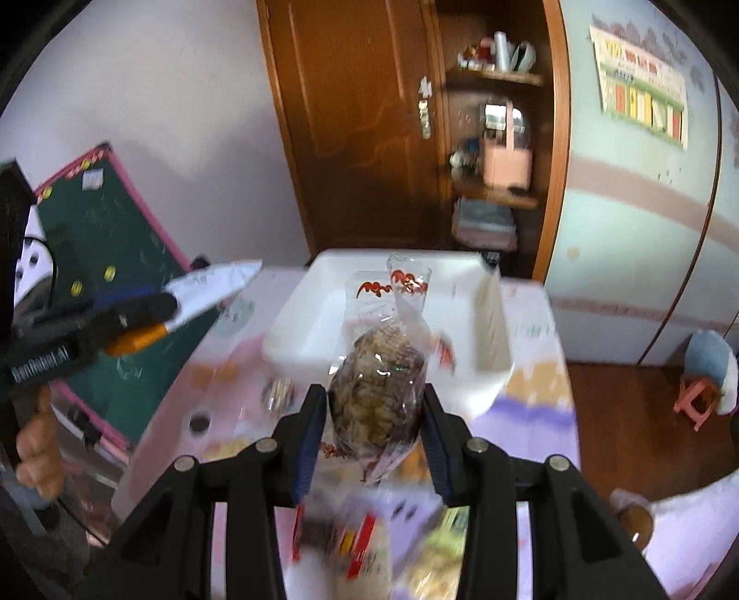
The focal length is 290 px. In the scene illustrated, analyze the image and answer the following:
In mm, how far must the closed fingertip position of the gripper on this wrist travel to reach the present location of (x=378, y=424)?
39

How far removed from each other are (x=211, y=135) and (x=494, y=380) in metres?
1.319

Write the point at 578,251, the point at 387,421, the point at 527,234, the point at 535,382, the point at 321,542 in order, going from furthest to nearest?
the point at 527,234 → the point at 578,251 → the point at 535,382 → the point at 321,542 → the point at 387,421

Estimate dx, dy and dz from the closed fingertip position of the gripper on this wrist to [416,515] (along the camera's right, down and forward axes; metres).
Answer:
(0.050, 0.182, 0.125)

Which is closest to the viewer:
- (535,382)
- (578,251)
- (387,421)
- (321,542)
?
(387,421)

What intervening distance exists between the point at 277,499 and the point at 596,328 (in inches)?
52.06

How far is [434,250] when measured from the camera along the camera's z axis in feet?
5.327

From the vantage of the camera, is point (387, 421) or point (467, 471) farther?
point (387, 421)

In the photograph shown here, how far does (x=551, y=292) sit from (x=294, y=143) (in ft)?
4.971

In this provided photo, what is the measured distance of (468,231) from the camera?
110.3cm

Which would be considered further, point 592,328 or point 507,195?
point 592,328

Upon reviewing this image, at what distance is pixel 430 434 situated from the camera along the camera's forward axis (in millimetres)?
92

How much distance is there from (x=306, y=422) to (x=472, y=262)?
429 millimetres

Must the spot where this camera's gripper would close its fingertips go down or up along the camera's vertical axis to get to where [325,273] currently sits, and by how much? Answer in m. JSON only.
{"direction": "up", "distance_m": 0.119}

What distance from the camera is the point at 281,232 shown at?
1.530 metres

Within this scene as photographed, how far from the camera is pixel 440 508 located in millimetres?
255

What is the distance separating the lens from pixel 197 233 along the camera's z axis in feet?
3.151

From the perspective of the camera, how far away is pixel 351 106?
3.783 feet

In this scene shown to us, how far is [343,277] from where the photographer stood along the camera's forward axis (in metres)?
0.534

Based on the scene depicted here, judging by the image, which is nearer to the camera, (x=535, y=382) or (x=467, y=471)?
(x=467, y=471)

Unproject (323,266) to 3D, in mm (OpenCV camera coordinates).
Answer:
(-87, -96, 512)

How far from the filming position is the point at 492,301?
41.9 cm

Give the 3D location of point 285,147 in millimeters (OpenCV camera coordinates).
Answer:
(-496, -993, 1374)

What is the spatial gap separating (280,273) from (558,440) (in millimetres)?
654

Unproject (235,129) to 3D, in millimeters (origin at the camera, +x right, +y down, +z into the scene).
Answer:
(-634, -886, 995)

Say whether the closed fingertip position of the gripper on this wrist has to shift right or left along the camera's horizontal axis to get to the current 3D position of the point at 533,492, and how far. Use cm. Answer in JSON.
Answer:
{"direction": "right", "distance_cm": 4.6}

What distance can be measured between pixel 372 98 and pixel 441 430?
1.524 meters
